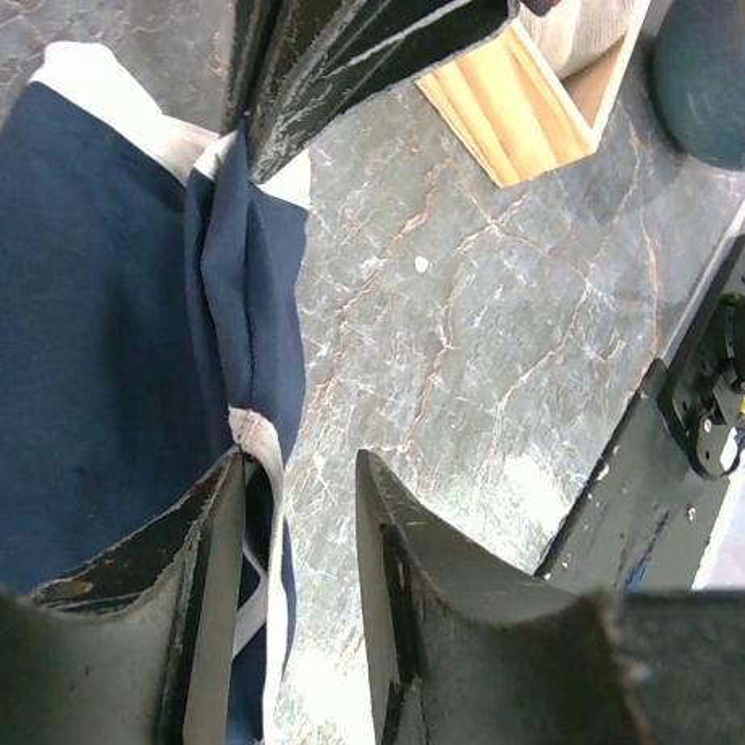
How far away from the viewer does the blue bowl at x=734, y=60 sit? 0.348 meters
my fingertips and the cloth at x=120, y=335: how far apart? 0.071 meters
Looking at the image, is the blue bowl situated on the gripper's left or right? right
